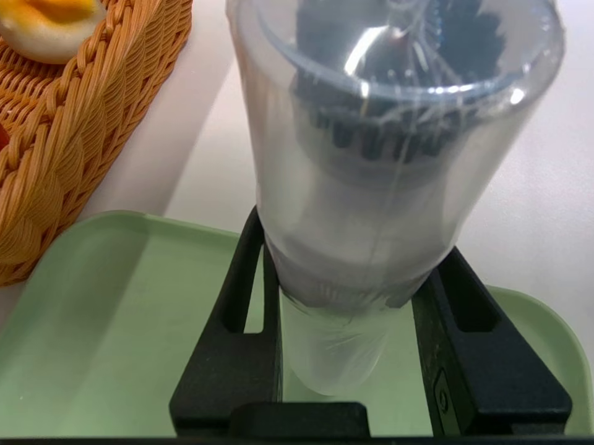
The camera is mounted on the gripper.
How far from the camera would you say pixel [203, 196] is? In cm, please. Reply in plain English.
It's 23.9 cm away.
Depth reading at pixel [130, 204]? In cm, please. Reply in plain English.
Roughly 23.7 cm from the viewpoint.
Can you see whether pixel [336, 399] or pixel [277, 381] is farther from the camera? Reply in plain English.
Looks like pixel [336, 399].
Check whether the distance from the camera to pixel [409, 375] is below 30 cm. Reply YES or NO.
YES
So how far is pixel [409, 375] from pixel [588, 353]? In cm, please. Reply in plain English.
Around 9.2 cm.
